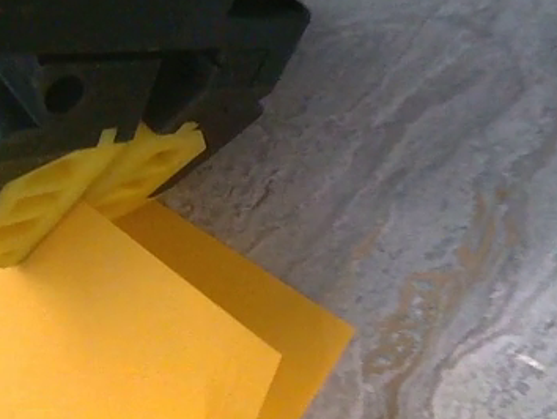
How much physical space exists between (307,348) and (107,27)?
9.2 centimetres

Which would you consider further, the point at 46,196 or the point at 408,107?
the point at 408,107

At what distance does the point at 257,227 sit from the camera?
15.3 cm

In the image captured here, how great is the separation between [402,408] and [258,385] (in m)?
0.045

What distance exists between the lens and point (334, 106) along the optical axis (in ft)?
0.515

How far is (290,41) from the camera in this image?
4.06 inches

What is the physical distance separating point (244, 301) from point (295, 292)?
12 millimetres

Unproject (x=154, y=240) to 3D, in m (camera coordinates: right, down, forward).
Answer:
(-0.030, 0.008, 0.150)

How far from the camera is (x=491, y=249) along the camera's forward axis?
143 mm

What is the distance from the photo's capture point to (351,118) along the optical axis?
15.6 cm

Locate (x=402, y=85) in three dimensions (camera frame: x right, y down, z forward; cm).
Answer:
(3.0, -3.0, 15.5)

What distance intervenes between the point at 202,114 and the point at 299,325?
6.1cm

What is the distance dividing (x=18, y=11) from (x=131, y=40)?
1.7 centimetres

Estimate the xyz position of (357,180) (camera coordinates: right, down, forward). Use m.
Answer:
(0.019, -0.007, 0.152)

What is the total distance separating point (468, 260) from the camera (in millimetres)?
143

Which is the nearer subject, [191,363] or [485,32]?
[191,363]

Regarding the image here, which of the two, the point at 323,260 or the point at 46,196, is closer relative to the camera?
the point at 46,196

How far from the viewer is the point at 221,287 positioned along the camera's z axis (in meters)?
0.147

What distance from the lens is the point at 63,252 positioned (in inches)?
4.99

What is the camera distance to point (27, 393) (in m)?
0.132

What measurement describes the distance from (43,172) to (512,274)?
10.3cm
